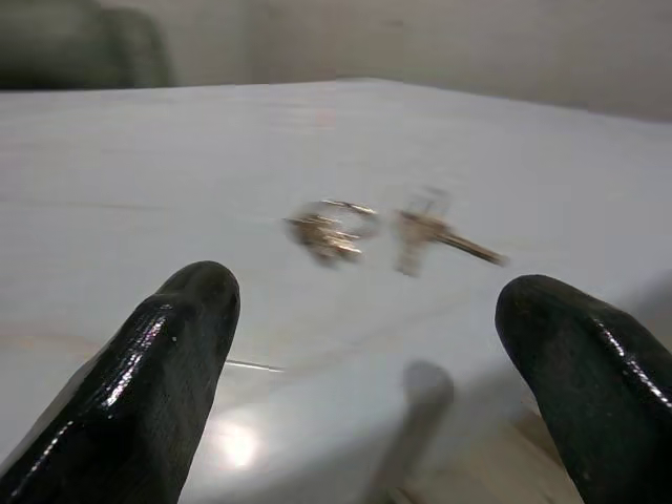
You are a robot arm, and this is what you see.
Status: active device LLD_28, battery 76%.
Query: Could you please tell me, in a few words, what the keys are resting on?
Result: A white, shiny surface.
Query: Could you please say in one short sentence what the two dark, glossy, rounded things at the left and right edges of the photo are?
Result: They are the fingers of the gripper.
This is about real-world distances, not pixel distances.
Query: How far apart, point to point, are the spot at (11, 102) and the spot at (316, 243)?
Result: 27.9 inches
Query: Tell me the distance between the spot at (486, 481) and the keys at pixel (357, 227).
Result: 30.9 inches
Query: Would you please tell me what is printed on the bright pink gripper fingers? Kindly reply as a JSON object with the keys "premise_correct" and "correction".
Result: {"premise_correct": false, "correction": "The gripper fingers are black, not bright pink, and no print is visible on them."}
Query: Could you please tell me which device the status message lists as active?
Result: LLD_28
